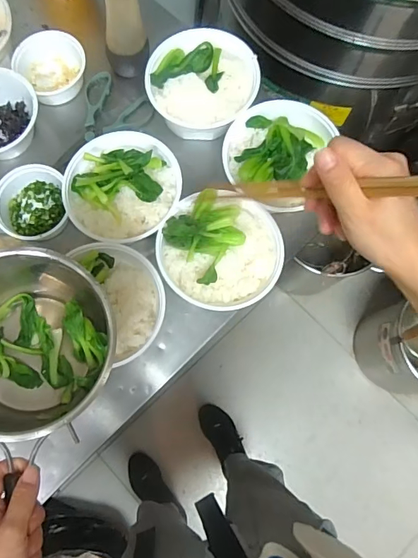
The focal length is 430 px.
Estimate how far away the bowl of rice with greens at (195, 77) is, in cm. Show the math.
Opposite edges: (144, 83), (260, 83)
Real size: about 17.9 cm
Apparent size = 260 - 144 = 116 px
Distance = focal length * real size / apparent size = 430 * 17.9 / 116 = 66.4 cm
